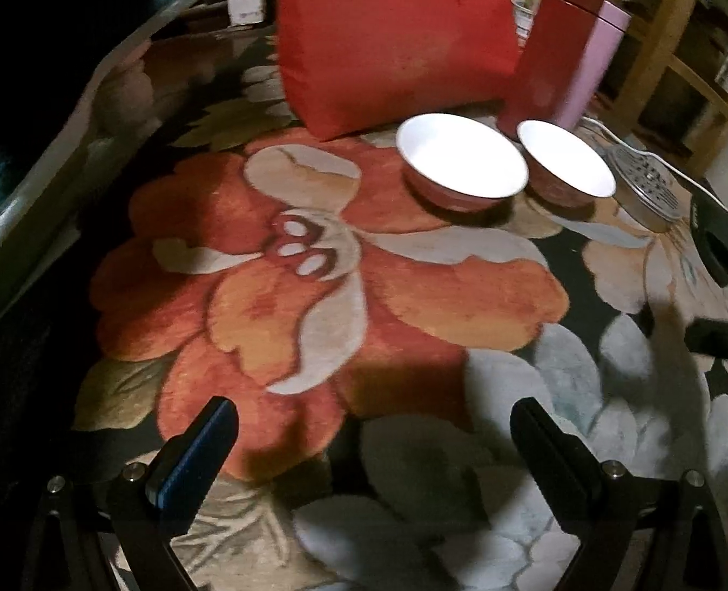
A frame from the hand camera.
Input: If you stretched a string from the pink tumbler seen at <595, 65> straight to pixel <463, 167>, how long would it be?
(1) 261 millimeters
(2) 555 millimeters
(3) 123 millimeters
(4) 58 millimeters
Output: 1
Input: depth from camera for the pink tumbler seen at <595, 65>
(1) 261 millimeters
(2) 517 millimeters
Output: 1
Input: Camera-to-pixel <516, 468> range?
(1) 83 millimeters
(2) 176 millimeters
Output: 2
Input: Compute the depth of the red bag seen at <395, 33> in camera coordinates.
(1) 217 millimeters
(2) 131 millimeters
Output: 1
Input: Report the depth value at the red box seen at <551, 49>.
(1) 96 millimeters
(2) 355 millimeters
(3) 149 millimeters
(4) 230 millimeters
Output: 4
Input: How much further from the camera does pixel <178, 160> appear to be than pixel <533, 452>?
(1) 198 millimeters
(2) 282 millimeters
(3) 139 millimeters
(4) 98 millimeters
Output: 1
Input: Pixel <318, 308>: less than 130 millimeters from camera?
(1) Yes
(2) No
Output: 2
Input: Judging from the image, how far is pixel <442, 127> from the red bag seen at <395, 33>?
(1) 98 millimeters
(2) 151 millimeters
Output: 1
